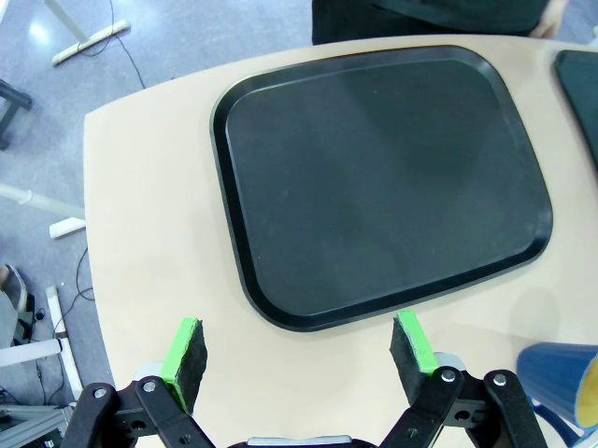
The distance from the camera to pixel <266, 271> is 315 millimetres.
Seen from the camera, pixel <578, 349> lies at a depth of 219 millimetres.
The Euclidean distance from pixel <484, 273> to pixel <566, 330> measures 155 millimetres.
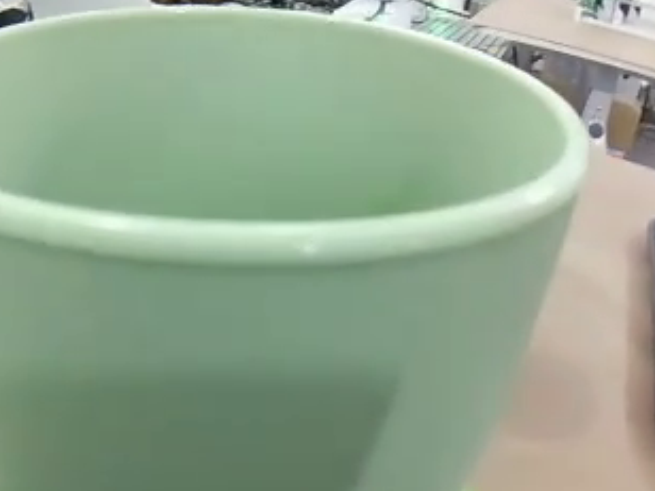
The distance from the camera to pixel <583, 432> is 357 millimetres.
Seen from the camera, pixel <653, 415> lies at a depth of 376 millimetres.
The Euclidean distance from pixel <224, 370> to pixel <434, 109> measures 66 millimetres.
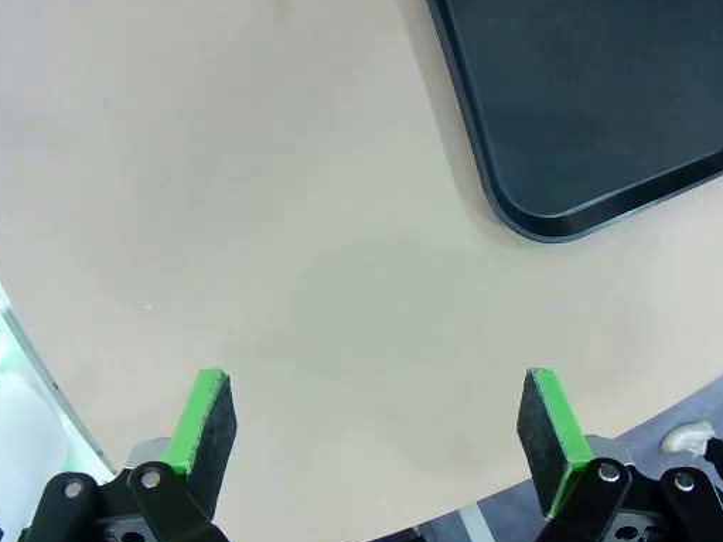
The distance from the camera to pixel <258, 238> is 303 millimetres.
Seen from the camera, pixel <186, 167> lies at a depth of 281 millimetres.
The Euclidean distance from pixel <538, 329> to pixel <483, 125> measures 158 millimetres.
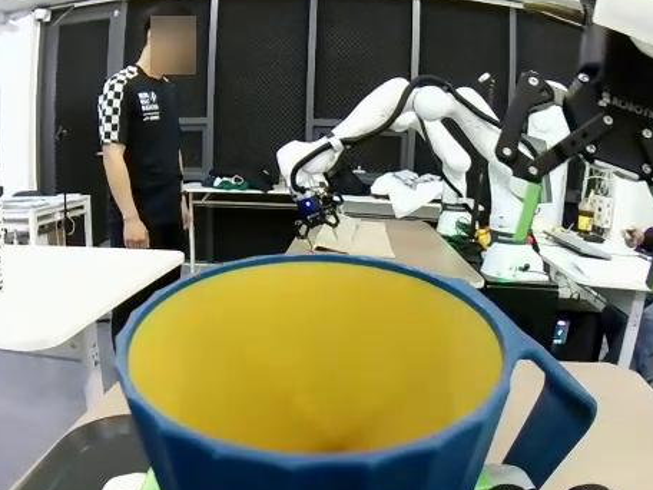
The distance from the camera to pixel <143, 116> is 1891 millimetres.
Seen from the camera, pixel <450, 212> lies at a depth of 2299 millimetres.
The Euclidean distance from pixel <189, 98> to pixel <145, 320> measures 4577 millimetres.
